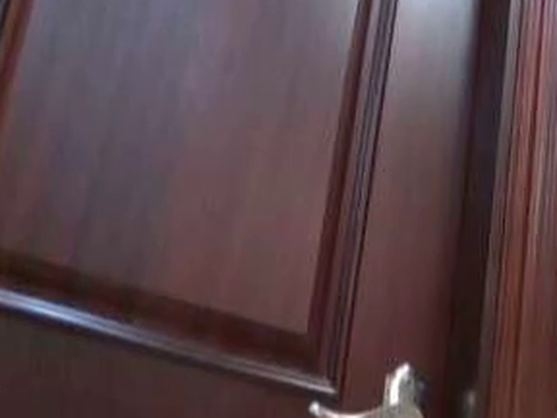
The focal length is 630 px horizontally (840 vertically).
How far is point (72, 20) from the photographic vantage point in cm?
73.6

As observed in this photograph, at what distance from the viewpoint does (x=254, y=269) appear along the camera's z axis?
2.234 feet

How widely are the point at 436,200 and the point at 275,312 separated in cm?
21.1

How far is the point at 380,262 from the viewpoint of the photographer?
0.692 meters

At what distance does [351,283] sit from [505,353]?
0.594 feet

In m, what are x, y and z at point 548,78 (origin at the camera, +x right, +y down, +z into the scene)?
(0.283, -0.103, 0.639)

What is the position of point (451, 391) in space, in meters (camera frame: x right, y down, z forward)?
(0.183, 0.144, 0.639)

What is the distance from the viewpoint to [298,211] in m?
0.700

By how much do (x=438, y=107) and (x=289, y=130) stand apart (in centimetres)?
18.1

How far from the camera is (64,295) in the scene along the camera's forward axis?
2.166ft

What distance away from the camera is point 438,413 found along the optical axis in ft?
2.127

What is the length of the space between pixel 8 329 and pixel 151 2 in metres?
0.310

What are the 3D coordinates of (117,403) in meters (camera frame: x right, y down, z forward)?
(-0.159, 0.146, 0.638)

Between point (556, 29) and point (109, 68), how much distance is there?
0.486m

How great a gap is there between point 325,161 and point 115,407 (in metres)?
0.298

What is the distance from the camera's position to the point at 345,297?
68.0 cm

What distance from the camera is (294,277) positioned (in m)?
0.682

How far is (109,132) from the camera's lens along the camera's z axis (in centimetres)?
70.7
